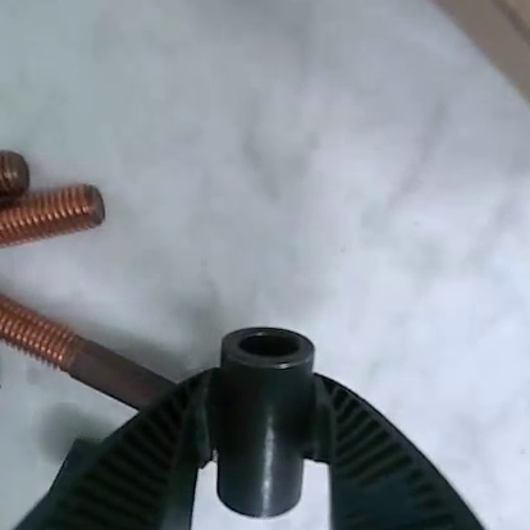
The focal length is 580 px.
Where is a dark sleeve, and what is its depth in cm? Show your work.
Position in the image: (265, 437)
Opposite edges: (263, 518), (268, 328)
Size in pixels = sqrt((268 - 263)^2 + (518 - 328)^2) = 190 px
Actual size: about 4.1 cm
Depth = focal length * actual size / size in pixels = 580 * 4.1 / 190 = 12.5 cm
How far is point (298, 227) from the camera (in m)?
0.13
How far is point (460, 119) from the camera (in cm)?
12.0
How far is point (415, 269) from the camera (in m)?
0.13
